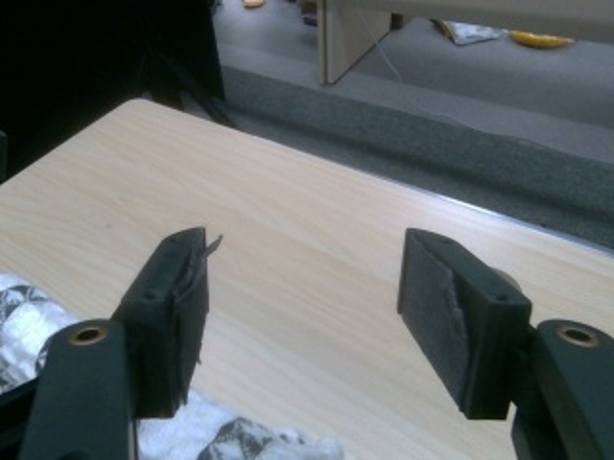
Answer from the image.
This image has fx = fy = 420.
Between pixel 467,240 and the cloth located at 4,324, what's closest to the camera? The cloth located at 4,324
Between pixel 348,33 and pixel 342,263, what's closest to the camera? Pixel 342,263
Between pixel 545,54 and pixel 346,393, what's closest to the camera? Pixel 346,393
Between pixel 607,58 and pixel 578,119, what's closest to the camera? Pixel 578,119
